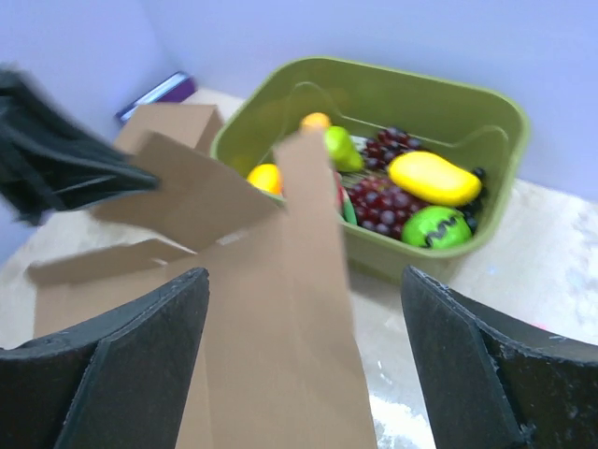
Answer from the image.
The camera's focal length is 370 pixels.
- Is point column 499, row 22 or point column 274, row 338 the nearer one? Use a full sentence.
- Of point column 499, row 22 and point column 274, row 338, the one in front from the camera's view is point column 274, row 338.
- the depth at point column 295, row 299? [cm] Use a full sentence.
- The range from the camera to point column 295, row 299 is 31.4 cm.
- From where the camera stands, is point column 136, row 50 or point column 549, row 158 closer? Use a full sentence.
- Out of point column 136, row 50 and point column 549, row 158, closest to the camera is point column 549, row 158.
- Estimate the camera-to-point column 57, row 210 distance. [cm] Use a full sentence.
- Seen from the camera, point column 57, row 210 lies at a depth of 29.6 cm.
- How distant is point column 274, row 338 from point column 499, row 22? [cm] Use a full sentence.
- In the real scene, point column 499, row 22 and point column 274, row 338 are separated by 44.9 cm, point to point.
